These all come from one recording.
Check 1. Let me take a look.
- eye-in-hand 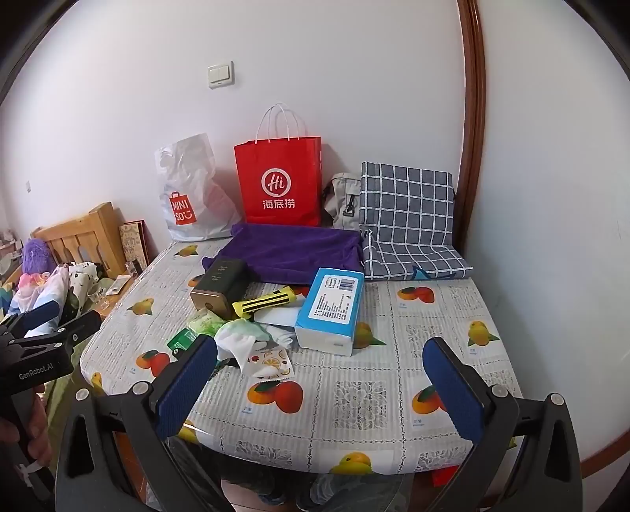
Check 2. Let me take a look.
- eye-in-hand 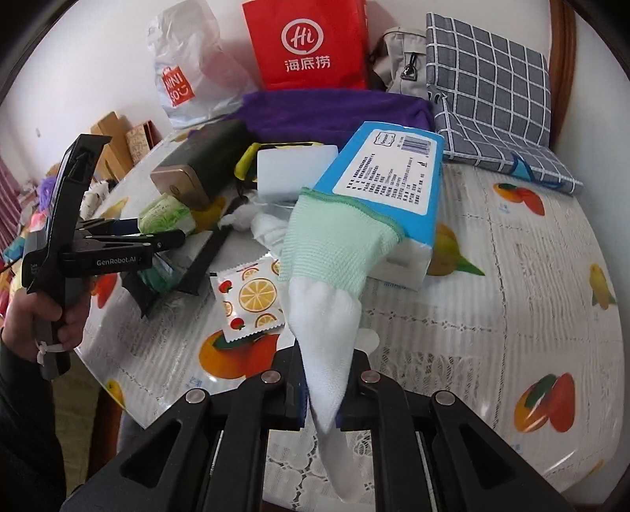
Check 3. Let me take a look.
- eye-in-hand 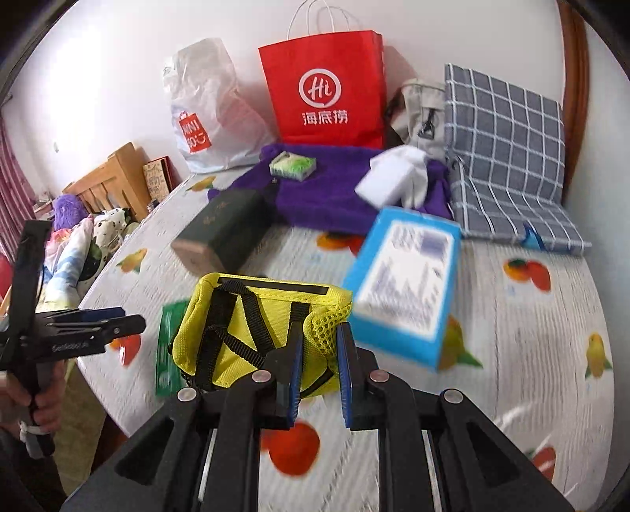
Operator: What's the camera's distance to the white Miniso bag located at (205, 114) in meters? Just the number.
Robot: 0.379
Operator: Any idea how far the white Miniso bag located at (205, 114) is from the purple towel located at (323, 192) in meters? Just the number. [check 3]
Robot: 0.303
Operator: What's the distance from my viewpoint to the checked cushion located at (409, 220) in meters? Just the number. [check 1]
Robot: 0.603
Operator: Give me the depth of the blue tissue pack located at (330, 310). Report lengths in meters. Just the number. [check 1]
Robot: 0.382
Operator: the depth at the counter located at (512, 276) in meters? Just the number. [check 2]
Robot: 0.167
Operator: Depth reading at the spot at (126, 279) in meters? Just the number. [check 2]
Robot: 0.204
